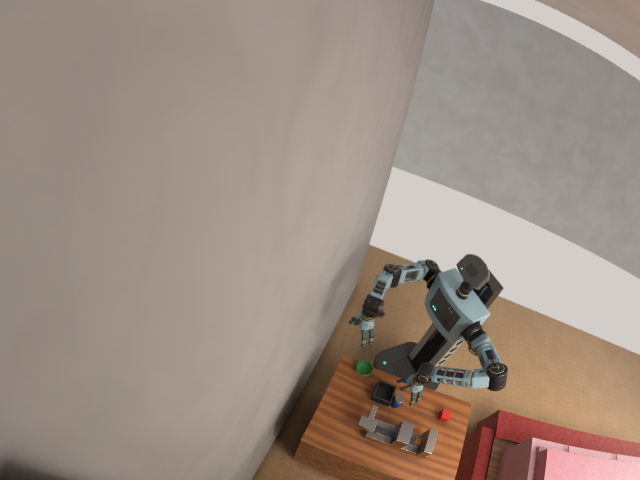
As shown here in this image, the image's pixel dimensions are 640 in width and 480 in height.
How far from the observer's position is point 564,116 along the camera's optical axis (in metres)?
3.147

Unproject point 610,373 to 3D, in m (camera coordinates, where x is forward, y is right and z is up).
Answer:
(2.285, 3.305, -1.519)

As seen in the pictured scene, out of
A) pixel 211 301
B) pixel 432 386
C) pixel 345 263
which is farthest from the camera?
pixel 432 386

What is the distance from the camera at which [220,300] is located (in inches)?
17.54

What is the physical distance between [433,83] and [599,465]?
175.63 inches

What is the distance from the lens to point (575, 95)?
2.906 m

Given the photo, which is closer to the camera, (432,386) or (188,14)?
(188,14)

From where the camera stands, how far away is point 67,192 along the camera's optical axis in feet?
0.535

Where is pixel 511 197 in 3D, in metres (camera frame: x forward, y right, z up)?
(4.194, 2.920, 0.648)

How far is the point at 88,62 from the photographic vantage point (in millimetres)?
138

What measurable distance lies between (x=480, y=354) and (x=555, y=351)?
227.9 centimetres

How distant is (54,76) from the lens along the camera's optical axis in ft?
0.394

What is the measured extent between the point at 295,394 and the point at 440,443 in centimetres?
94.3

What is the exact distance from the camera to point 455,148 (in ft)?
13.722

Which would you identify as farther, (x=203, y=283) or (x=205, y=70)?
(x=203, y=283)

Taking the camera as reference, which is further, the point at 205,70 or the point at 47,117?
the point at 205,70

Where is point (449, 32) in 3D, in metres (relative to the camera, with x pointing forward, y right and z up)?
(3.244, 1.674, 2.682)

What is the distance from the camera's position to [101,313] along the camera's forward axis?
226 mm

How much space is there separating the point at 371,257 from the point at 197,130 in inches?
119.87

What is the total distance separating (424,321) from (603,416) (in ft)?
7.614

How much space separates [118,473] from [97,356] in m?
0.232

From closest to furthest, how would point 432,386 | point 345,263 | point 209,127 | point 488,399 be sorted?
1. point 209,127
2. point 345,263
3. point 432,386
4. point 488,399

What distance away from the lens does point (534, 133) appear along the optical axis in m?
3.501
